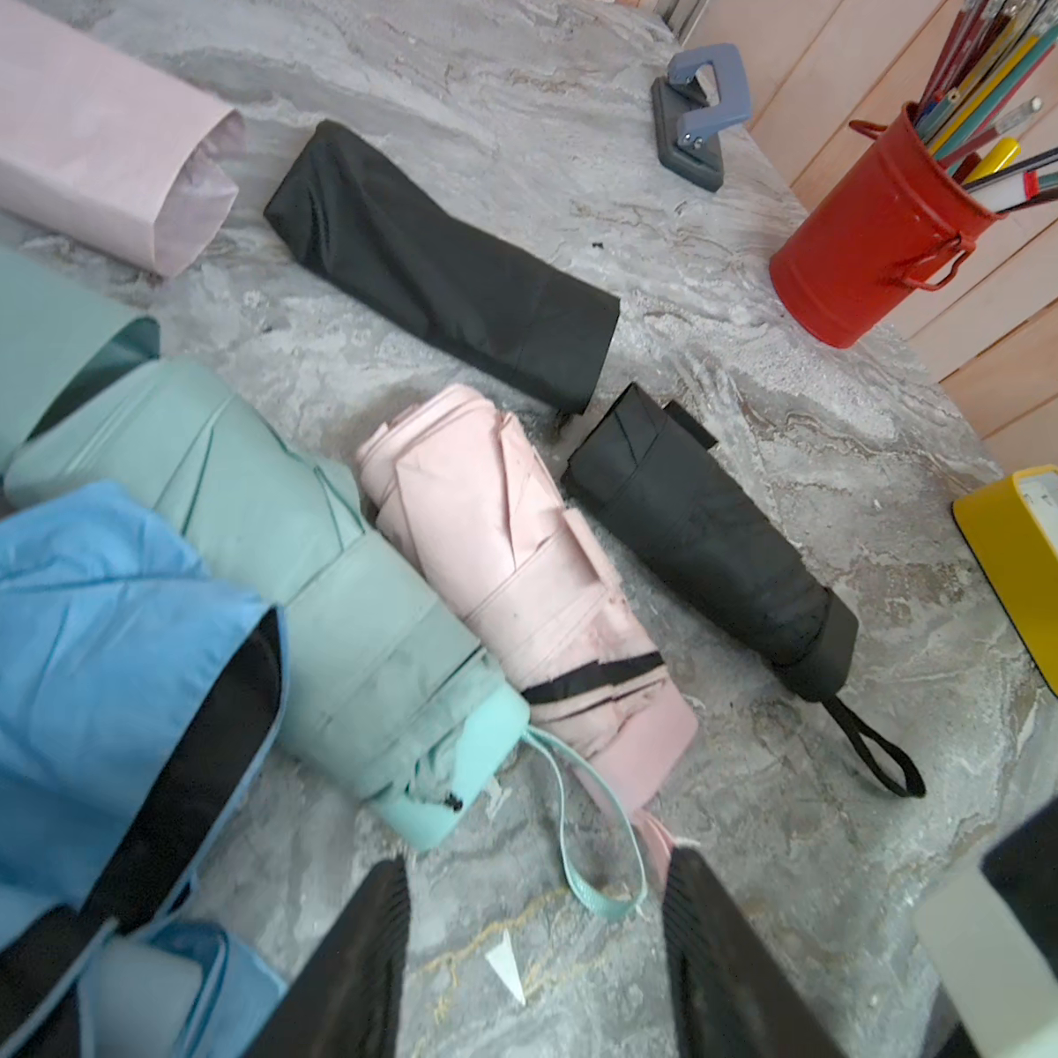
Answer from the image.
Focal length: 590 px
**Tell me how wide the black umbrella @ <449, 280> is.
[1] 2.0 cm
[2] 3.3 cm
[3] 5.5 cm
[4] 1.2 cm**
[3]

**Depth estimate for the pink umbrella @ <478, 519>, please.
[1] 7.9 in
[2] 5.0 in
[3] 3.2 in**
[1]

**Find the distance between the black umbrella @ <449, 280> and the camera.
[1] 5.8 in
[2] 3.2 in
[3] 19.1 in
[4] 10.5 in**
[4]

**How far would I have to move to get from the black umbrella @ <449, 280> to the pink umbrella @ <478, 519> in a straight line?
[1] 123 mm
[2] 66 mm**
[1]

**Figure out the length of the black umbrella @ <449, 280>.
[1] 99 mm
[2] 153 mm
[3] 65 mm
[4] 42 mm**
[2]

